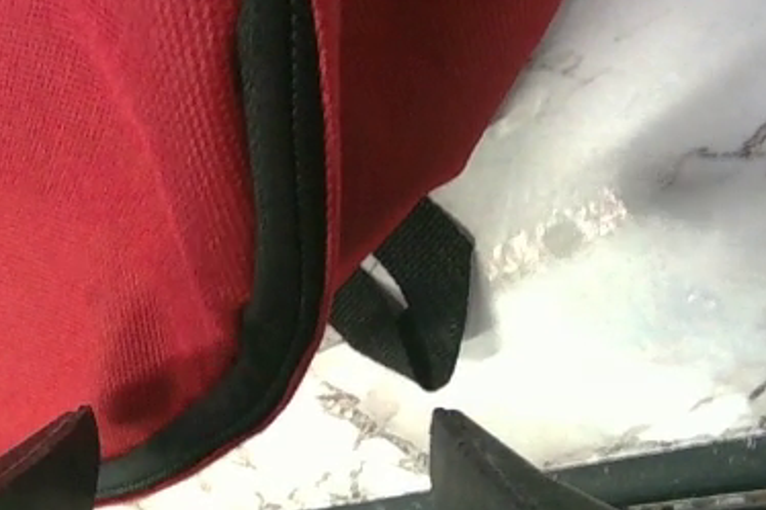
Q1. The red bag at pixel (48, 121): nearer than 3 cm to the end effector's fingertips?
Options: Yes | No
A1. No

